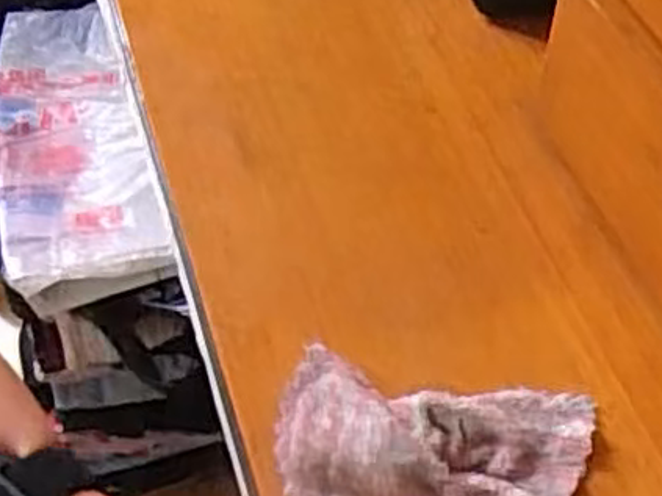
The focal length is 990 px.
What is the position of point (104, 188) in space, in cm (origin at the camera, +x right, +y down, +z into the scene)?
(-23.9, -6.4, 104.9)

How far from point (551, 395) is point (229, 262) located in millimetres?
201

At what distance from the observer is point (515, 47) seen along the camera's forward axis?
0.721 meters

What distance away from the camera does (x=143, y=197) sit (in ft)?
3.400

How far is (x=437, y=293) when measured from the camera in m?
0.586

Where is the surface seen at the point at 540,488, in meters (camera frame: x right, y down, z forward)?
(0.107, 0.121, 0.520)

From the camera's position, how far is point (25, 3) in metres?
1.287

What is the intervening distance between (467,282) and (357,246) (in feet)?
0.232

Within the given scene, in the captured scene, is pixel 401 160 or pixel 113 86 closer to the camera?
pixel 401 160

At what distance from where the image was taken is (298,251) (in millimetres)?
604

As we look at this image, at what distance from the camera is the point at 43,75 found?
1203 mm

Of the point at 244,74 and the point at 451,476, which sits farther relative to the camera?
the point at 244,74

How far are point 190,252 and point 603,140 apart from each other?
0.840 ft

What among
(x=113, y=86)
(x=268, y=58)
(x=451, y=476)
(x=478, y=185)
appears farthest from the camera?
(x=113, y=86)

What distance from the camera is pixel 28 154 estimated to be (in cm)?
109.4

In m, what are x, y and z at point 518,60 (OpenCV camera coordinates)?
(0.138, -0.138, 0.711)

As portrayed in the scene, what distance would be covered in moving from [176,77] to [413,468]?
34.0cm

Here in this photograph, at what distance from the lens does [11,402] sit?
36.3cm

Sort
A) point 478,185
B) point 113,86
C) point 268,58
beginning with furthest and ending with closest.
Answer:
point 113,86 > point 268,58 > point 478,185

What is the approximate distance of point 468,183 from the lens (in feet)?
2.113

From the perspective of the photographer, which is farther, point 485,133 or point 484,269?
point 485,133

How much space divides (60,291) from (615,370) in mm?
599

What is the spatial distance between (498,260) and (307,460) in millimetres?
172
